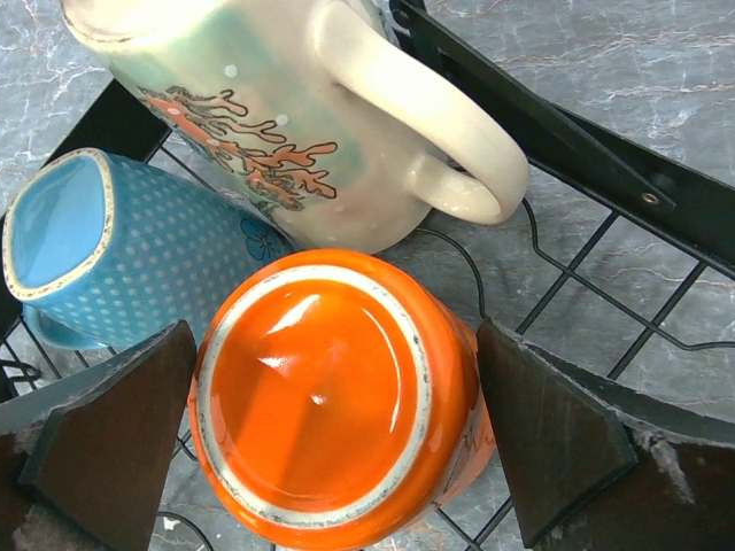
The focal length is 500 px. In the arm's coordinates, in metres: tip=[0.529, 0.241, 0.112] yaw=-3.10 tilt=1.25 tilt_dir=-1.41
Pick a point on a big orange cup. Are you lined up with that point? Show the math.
Big orange cup: pixel (340, 425)
Going straight down, the gripper lands at: (334, 332)
Error right in the picture ≈ 0.006 m
Error up in the picture ≈ -0.027 m
Picture right, in the arm's axes = (cos(yaw), sin(yaw)) = (cos(-3.10), sin(-3.10)) = (-0.999, -0.042)
Picture up, in the arm's axes = (-sin(yaw), cos(yaw)) = (0.042, -0.999)
Move = error right × picture right + error up × picture up = 0.006 × (-0.999, -0.042) + (-0.027) × (0.042, -0.999) = (-0.007, 0.027) m
New position = tip + move = (0.529, 0.241) + (-0.007, 0.027) = (0.522, 0.268) m
Distance to move = √((-0.007)² + 0.027²) = 0.028 m
Lined up (within 0.02 m)? 0.028 ≥ 0.02, so no
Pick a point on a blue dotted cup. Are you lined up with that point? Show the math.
Blue dotted cup: pixel (130, 247)
Going straight down, the gripper lands at: (334, 332)
Error right in the picture ≈ -0.060 m
Error up in the picture ≈ 0.028 m
Picture right, in the arm's axes = (cos(yaw), sin(yaw)) = (cos(-3.10), sin(-3.10)) = (-0.999, -0.042)
Picture up, in the arm's axes = (-sin(yaw), cos(yaw)) = (0.042, -0.999)
Move = error right × picture right + error up × picture up = -0.060 × (-0.999, -0.042) + 0.028 × (0.042, -0.999) = (0.061, -0.025) m
New position = tip + move = (0.529, 0.241) + (0.061, -0.025) = (0.590, 0.216) m
Distance to move = √(0.061² + (-0.025)²) = 0.066 m
Lined up (within 0.02 m)? 0.066 ≥ 0.02, so no
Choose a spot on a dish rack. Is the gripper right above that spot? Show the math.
Dish rack: pixel (709, 218)
Going straight down, the gripper lands at: (334, 332)
Error right in the picture ≈ 0.117 m
Error up in the picture ≈ 0.039 m
Picture right, in the arm's axes = (cos(yaw), sin(yaw)) = (cos(-3.10), sin(-3.10)) = (-0.999, -0.042)
Picture up, in the arm's axes = (-sin(yaw), cos(yaw)) = (0.042, -0.999)
Move = error right × picture right + error up × picture up = 0.117 × (-0.999, -0.042) + 0.039 × (0.042, -0.999) = (-0.115, -0.044) m
New position = tip + move = (0.529, 0.241) + (-0.115, -0.044) = (0.414, 0.197) m
Distance to move = √((-0.115)² + (-0.044)²) = 0.123 m
Lined up (within 0.02 m)? 0.123 ≥ 0.02, so no
